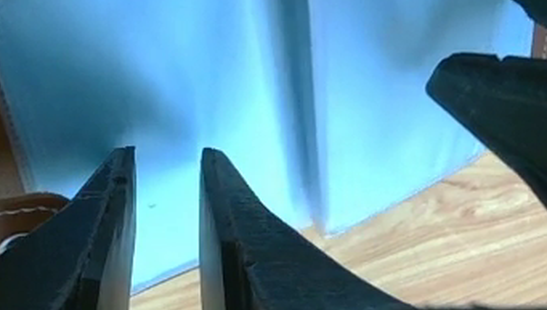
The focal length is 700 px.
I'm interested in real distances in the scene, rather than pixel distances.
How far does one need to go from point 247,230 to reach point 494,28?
4.50 inches

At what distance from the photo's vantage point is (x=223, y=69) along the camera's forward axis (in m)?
0.15

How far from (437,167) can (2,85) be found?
125 millimetres

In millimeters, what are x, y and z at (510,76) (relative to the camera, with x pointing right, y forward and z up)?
(46, 145, 16)

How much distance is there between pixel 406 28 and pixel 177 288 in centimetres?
8.9

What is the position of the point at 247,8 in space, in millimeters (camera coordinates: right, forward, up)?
(-6, 145, 31)

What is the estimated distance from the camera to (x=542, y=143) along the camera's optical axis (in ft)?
0.48

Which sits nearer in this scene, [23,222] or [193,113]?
[23,222]

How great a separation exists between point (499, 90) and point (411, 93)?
0.04 meters

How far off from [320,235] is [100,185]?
95 millimetres

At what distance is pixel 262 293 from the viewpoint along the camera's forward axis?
0.251 feet

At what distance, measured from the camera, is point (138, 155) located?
15.1 cm

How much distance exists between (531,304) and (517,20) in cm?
15.6

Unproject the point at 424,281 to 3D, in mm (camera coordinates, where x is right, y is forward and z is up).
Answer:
(49, 248, -42)

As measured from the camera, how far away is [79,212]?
10.1cm

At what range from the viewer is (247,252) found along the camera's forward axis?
9.1cm

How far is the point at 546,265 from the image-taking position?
0.944 ft

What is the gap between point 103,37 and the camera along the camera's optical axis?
0.428ft

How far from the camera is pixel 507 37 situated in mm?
191
